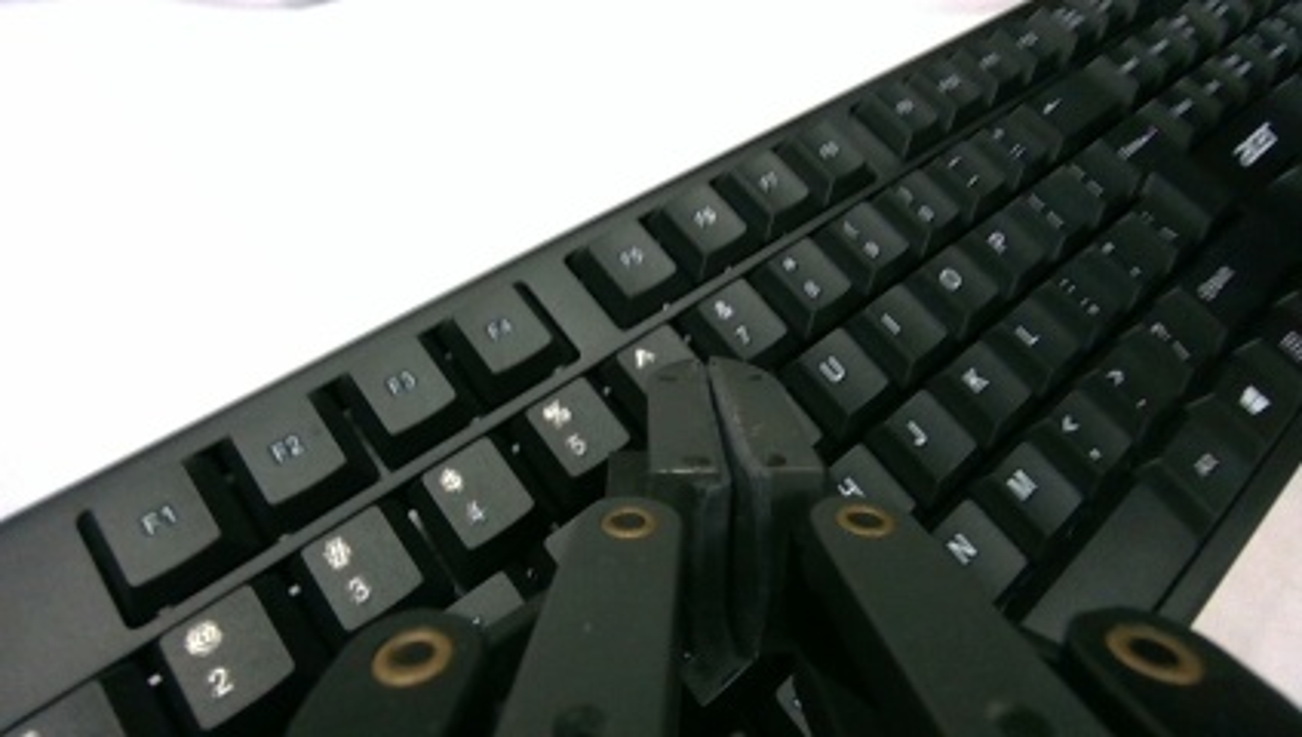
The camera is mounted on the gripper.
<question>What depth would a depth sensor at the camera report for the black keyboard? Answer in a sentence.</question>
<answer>That's 14.8 centimeters.</answer>
